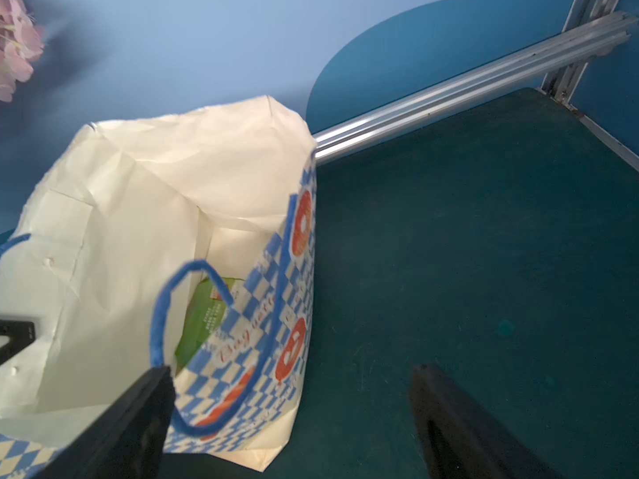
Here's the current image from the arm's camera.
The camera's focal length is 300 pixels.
Along the optical axis, what's the offset from point column 103, row 227 to point column 276, row 442? A rough figure will do. Tell me briefly.
Roughly 0.07 metres farther from the camera.
Along the optical axis, what's the offset from point column 624, row 463 to point column 537, row 269? A rough figure will do. Tell me briefly.
Roughly 0.09 metres farther from the camera.
Along the optical axis, what's the offset from point column 511, row 328 to point column 390, row 279? A rough figure will do. Tell me briefly.
Roughly 0.06 metres farther from the camera.
Distance of point column 390, row 279 relative to point column 537, row 269? A rough figure will do. Answer in a sentence.
The distance is about 0.17 metres.
